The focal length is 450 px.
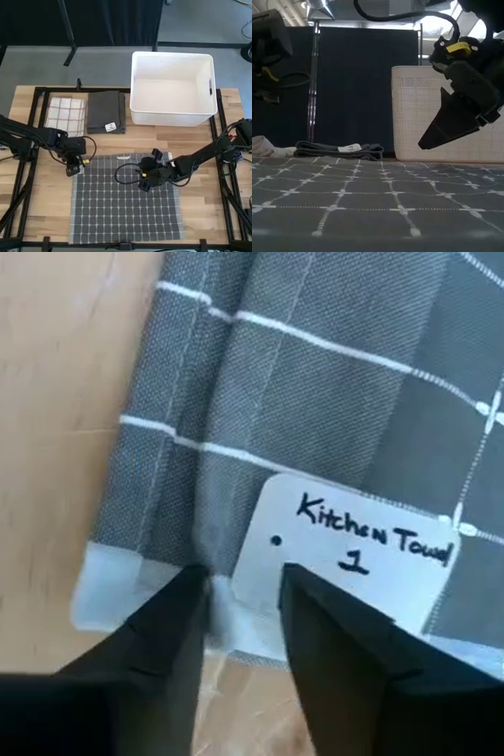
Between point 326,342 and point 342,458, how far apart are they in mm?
29

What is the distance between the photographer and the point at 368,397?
11.8 centimetres

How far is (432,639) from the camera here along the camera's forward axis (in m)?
0.138

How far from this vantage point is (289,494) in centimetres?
11.5

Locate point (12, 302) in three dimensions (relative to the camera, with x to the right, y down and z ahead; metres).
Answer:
(-0.053, -0.044, 0.093)

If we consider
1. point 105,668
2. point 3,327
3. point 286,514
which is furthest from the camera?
point 286,514

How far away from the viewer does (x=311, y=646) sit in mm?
84

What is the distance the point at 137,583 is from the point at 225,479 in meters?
0.032

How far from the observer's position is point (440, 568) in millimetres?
134

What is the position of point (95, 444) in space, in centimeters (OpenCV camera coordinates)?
(-3.7, -1.4, 10.3)

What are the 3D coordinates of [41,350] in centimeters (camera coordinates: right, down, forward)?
(-4.8, -3.5, 9.7)

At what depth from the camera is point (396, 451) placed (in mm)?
123

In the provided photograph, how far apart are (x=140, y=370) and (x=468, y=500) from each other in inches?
3.77

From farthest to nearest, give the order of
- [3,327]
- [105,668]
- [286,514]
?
[286,514] → [3,327] → [105,668]

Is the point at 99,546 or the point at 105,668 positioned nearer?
the point at 105,668

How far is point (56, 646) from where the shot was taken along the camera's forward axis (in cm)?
10.6

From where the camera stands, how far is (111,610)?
10.4cm

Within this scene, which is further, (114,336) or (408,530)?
(408,530)

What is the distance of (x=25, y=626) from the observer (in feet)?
0.338

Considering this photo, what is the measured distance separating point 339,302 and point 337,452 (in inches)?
1.42

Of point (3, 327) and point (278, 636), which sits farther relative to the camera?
point (278, 636)

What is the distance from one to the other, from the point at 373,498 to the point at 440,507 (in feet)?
0.070

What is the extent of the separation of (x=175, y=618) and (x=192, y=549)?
35 mm
